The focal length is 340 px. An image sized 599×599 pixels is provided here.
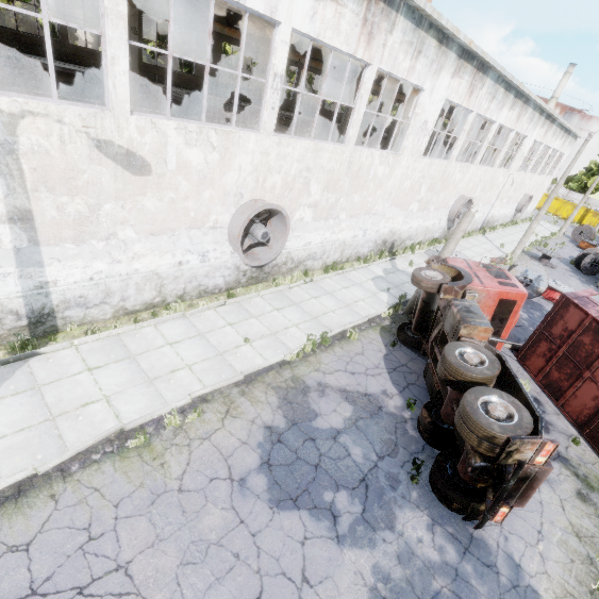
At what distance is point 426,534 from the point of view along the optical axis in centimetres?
679

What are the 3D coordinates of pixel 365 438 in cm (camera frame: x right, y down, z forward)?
(168, 353, 847)

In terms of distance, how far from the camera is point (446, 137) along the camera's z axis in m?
52.6

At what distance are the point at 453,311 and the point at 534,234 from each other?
34597 millimetres

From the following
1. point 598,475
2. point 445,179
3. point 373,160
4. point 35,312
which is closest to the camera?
point 35,312

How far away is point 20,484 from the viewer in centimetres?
603

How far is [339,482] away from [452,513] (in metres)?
2.61

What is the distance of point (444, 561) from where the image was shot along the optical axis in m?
6.43

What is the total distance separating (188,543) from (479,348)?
7323 mm

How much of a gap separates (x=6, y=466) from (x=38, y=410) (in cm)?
124

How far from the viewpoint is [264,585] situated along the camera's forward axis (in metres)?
5.53

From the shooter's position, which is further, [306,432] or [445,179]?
[445,179]

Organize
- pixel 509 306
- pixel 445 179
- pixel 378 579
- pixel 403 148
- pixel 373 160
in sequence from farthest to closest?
1. pixel 445 179
2. pixel 403 148
3. pixel 373 160
4. pixel 509 306
5. pixel 378 579

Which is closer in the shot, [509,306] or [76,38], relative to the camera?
[509,306]

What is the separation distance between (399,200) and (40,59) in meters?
19.5

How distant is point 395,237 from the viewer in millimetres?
19784

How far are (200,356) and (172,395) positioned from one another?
4.89 ft

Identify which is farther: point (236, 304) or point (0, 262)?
point (236, 304)

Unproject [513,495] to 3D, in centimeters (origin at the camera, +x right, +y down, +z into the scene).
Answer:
(435, 398, 665)

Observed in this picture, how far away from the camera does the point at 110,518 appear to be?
5872 mm

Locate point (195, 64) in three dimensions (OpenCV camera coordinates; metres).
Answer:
(-7.40, -16.78, 25.11)

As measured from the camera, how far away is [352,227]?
16094mm

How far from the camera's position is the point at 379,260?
18.9 m
